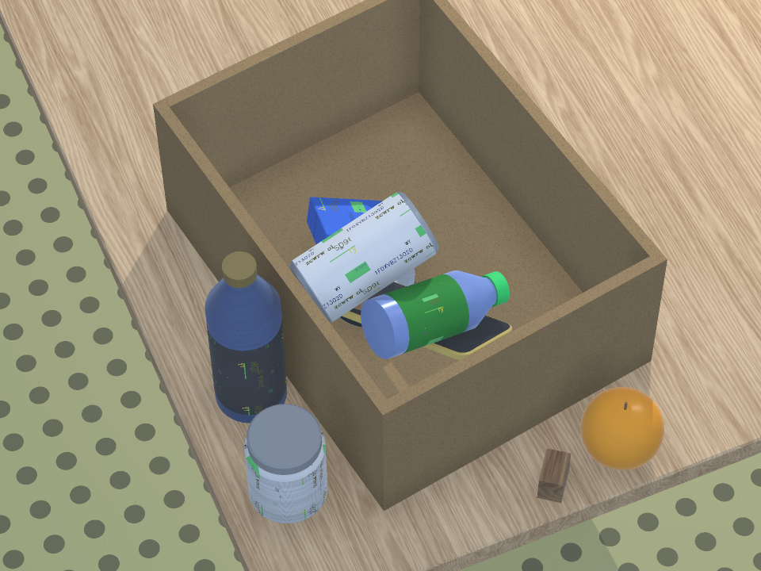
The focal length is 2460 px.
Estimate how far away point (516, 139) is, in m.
2.341
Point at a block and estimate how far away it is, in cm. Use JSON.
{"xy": [553, 475], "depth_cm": 222.7}
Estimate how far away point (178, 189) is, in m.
2.355
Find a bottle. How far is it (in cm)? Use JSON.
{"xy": [246, 340], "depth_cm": 217.9}
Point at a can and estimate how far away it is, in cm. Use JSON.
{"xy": [365, 256], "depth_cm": 218.0}
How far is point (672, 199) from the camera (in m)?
2.438
